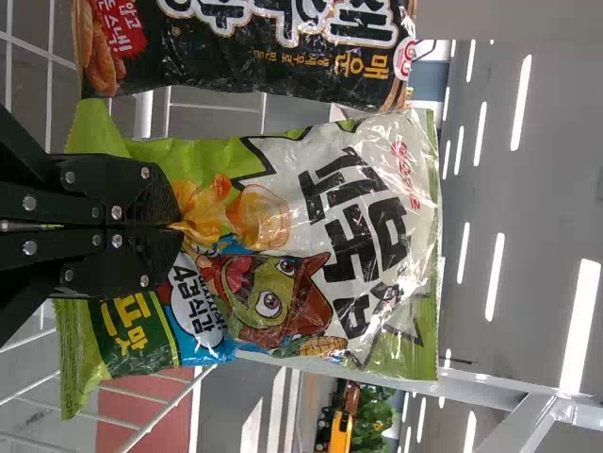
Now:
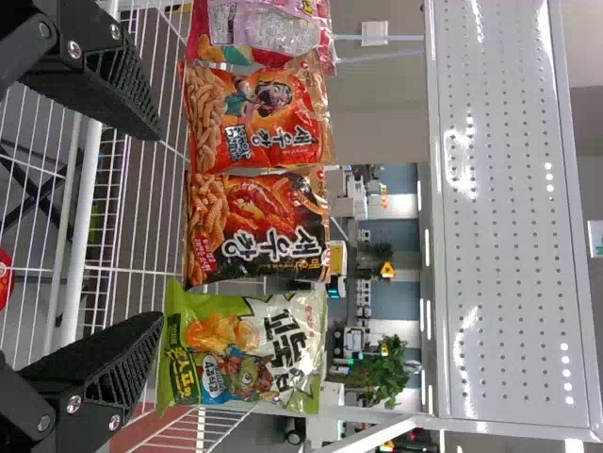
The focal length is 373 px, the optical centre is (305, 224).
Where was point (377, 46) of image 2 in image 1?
out of view
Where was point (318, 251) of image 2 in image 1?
[391, 38]
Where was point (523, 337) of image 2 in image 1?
out of view
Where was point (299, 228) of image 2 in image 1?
out of view
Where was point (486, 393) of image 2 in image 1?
out of view
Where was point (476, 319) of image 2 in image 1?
out of view
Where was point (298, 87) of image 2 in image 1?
out of view
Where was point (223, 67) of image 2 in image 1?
out of view
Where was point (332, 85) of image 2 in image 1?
out of view
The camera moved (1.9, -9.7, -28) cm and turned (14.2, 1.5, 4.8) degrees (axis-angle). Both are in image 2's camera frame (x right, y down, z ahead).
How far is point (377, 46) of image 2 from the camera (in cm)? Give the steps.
Match in image 1: out of view, so can't triangulate
Depth ≈ 169.9 cm
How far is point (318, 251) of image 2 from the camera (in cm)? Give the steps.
Match in image 1: (391, 38)
Lens distortion: small
Without the rotation = (391, 38) rotated by (-14.2, -1.5, -4.8) degrees = (363, 138)
Disparity in y = 138 − 251 = -113 px
Pixels from centre = 138 − 224 = -86 px
Depth = (focal length × move down − pixels from centre × move ahead) / disparity = (373 × (-9.7) − (-86) × (-28)) / (-113) = (-3618.1 − 2408) / (-113) = -6026.1 / (-113) = 53.3 cm
